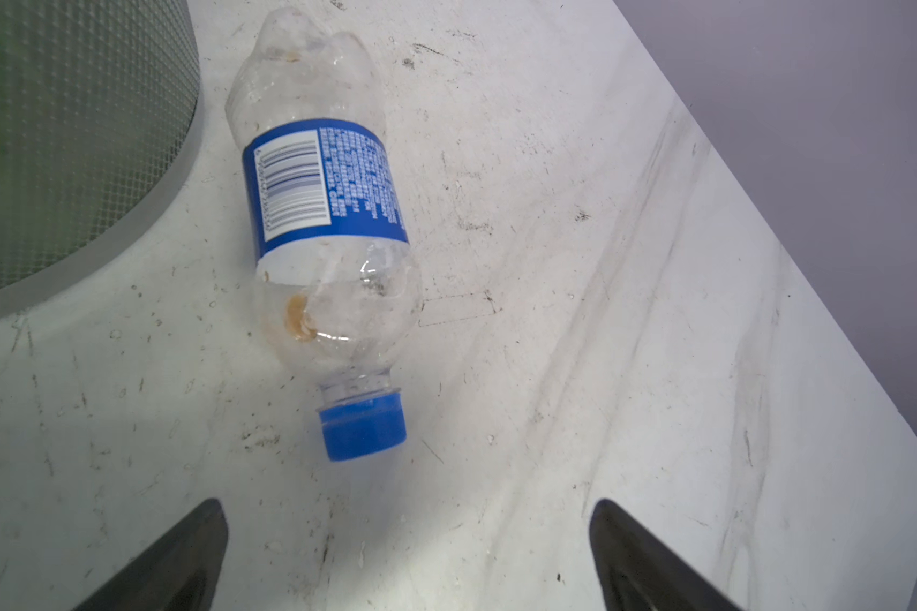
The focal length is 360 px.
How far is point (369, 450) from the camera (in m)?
0.12
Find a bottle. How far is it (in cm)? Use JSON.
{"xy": [337, 284], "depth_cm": 12.5}
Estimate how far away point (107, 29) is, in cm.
10.6
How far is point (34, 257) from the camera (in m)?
0.12
